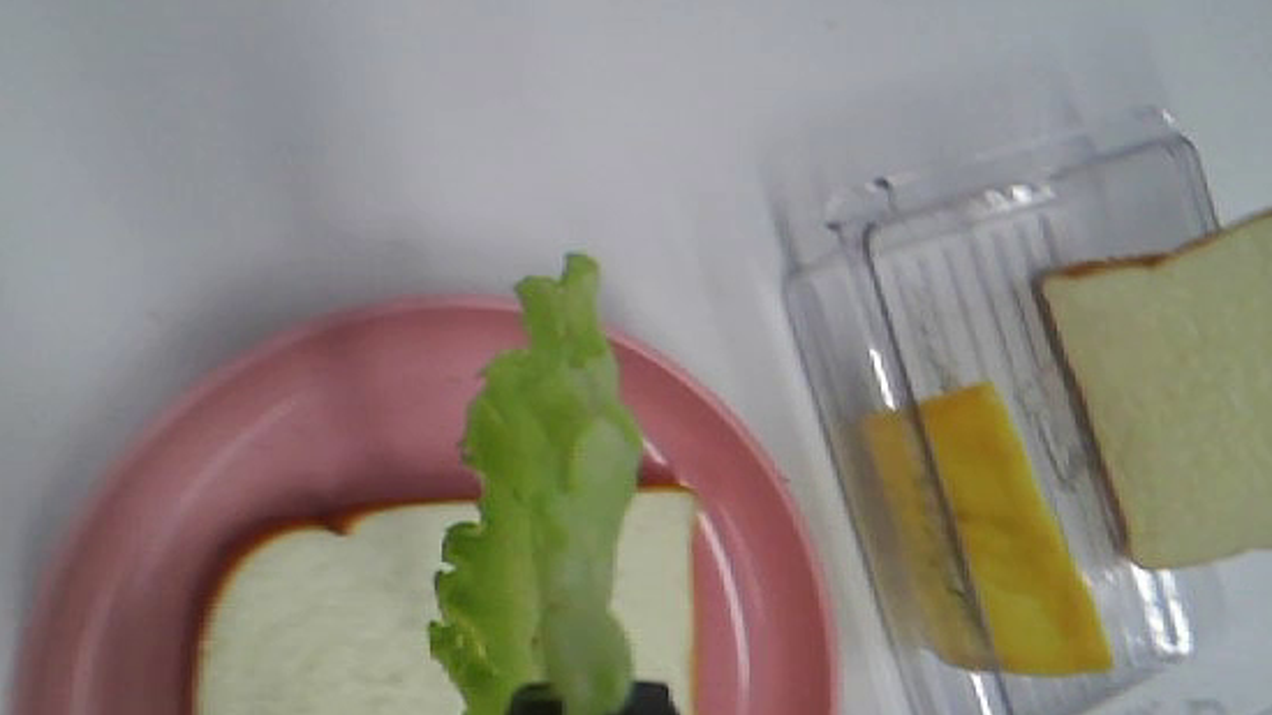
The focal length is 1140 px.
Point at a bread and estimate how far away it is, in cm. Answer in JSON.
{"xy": [1196, 348], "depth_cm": 35.4}
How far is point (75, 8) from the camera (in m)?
0.290
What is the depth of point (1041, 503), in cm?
28.8
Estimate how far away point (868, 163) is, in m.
0.376
